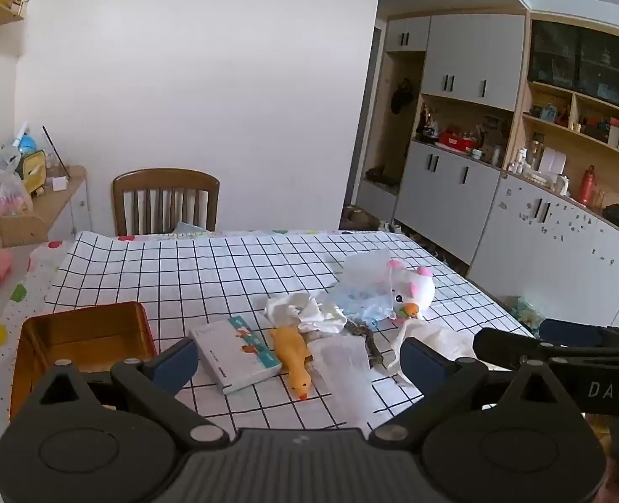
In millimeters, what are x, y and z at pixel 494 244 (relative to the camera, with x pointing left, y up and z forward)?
(-1394, 62, 2081)

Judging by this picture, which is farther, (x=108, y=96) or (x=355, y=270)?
(x=108, y=96)

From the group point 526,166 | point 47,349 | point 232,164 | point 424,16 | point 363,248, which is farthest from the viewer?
point 424,16

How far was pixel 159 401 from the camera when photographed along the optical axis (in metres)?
0.067

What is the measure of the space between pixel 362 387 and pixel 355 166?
3.269 meters

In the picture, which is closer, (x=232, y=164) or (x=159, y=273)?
(x=159, y=273)

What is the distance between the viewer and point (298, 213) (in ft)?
5.356

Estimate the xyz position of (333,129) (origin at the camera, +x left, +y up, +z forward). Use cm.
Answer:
(-12.2, 61.5, 150.0)

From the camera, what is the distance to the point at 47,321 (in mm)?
303

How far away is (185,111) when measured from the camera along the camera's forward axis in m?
1.147

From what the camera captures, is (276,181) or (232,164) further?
(276,181)

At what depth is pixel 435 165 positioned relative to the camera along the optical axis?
99.47 inches

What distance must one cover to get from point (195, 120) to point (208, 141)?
0.110 metres

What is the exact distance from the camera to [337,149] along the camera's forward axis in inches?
61.51

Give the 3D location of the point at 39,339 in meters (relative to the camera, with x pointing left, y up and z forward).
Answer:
(0.372, -0.117, 0.300)

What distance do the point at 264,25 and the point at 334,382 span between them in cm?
138.3

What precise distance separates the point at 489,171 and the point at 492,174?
35 millimetres

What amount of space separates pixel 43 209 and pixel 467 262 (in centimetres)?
265.6

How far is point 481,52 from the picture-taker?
1867 mm

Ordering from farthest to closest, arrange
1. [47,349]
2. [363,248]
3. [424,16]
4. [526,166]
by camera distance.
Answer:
[424,16]
[526,166]
[363,248]
[47,349]

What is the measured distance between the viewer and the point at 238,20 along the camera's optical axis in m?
1.046

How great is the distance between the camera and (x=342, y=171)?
1.638 metres

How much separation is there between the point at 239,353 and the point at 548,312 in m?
2.189
